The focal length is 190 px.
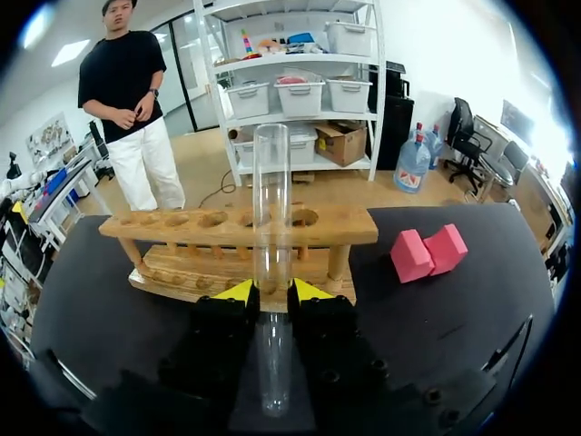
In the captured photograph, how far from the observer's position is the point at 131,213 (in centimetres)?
13.6

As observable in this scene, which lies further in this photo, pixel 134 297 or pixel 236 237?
pixel 134 297

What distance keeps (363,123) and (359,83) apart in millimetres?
450

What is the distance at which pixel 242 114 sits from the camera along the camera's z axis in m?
1.193

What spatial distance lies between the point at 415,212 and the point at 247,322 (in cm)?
26.5

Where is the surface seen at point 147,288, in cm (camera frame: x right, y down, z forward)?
(-14.5, 8.6, 16.4)

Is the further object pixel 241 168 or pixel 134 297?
pixel 241 168

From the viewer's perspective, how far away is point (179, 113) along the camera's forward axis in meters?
2.880

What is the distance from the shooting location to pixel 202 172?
1921 mm

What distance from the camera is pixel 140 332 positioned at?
0.139 m

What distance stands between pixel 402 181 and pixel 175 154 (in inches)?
110.08

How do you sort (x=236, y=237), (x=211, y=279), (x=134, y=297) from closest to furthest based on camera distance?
(x=236, y=237)
(x=211, y=279)
(x=134, y=297)

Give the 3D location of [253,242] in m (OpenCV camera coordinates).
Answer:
(-0.014, 0.017, 0.103)

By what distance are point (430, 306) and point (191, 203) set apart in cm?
172.5

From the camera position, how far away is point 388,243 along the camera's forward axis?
0.650 ft

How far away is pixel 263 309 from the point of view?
0.306 ft

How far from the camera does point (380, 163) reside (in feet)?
5.031

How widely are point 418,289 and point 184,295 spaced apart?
23.5cm

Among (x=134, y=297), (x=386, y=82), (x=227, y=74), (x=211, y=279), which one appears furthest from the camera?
(x=227, y=74)

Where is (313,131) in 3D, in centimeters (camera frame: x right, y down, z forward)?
(26.3, -60.6, 134.8)

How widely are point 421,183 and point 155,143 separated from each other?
1933mm

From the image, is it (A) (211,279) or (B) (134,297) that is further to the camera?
(B) (134,297)

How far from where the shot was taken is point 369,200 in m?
1.332
